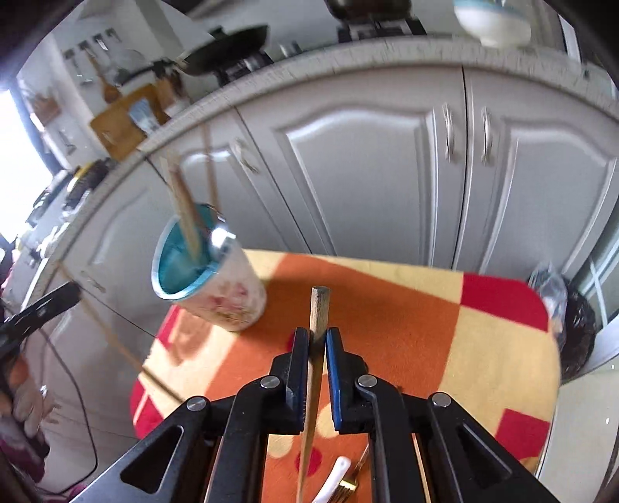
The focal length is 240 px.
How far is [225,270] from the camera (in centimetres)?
24.1

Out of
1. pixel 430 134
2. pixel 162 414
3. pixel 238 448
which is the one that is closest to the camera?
pixel 238 448

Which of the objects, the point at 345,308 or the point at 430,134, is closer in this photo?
the point at 345,308

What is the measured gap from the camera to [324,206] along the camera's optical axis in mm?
580

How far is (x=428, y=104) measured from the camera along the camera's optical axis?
0.922 ft

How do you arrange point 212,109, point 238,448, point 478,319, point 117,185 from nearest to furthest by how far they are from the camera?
point 238,448, point 478,319, point 212,109, point 117,185

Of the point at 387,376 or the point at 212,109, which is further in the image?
the point at 212,109

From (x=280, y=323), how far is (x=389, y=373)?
15.1 cm

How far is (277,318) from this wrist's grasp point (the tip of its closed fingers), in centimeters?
18.6

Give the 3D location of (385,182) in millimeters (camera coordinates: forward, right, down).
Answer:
(456, 154, -193)

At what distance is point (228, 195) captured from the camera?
66.0cm

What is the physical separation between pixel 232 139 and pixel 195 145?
0.132m

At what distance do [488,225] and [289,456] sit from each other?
1.878 feet

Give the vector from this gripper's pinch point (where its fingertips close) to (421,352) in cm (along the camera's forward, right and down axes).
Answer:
(9.3, 11.5, 4.5)

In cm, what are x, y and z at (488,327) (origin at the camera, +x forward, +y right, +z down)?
(20.5, 19.5, 5.9)

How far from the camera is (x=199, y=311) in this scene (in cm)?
25.3

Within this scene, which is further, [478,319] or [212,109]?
[212,109]

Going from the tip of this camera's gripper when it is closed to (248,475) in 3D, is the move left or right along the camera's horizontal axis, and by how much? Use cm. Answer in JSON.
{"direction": "left", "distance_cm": 1.6}

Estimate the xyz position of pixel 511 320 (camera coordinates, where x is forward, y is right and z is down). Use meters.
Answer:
(0.196, 0.227, 0.052)

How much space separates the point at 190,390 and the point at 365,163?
1.656ft

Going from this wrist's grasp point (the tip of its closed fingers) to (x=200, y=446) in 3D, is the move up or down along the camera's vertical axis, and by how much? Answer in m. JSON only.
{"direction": "down", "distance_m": 0.017}

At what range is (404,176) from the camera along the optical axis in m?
0.427

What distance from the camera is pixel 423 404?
71 millimetres

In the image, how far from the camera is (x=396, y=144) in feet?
1.227

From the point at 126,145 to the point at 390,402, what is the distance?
116.3 cm

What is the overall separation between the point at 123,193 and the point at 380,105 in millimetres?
754

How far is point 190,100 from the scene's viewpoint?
0.687 m
